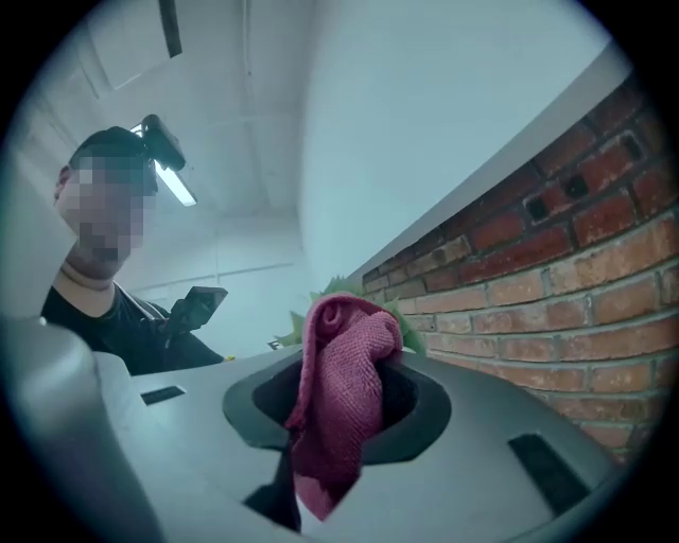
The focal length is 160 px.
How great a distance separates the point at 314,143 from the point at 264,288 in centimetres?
215.3

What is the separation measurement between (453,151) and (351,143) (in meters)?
0.37

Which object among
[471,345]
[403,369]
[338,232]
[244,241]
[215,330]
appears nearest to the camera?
[403,369]

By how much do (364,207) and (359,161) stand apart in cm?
13.8

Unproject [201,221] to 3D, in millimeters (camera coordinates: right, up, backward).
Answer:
(-2595, 911, -2419)

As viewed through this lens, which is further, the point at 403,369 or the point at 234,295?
the point at 234,295

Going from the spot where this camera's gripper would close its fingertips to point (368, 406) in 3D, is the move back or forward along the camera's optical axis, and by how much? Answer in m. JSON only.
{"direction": "back", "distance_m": 0.042}

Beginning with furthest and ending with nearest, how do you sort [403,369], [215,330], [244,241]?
1. [244,241]
2. [215,330]
3. [403,369]

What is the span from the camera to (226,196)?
2111 mm

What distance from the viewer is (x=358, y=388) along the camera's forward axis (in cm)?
6.7

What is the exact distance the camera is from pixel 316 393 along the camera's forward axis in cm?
7.2

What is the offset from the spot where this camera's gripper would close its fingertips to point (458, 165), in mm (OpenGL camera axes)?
(167, 191, -55)

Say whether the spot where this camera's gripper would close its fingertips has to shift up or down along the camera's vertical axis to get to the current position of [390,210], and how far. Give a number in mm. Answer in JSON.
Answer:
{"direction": "up", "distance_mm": 181}

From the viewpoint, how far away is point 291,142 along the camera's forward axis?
1527mm

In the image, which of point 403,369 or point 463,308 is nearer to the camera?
point 403,369

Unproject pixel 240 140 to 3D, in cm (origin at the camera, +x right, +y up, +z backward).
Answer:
(-108.3, 142.5, -132.1)

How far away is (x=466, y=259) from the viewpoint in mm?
307

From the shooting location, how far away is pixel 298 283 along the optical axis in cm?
252.1

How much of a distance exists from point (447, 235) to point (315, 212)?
971 mm

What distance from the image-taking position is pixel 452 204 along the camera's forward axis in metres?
0.22

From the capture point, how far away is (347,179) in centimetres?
51.3

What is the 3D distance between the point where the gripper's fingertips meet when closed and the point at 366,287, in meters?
0.78

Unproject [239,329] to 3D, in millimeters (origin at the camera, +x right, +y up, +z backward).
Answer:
(-1533, -932, -2168)

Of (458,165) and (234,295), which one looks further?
(234,295)

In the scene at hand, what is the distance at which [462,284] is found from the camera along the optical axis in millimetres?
326

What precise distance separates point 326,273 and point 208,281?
2.37 metres

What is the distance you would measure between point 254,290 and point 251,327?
581 millimetres
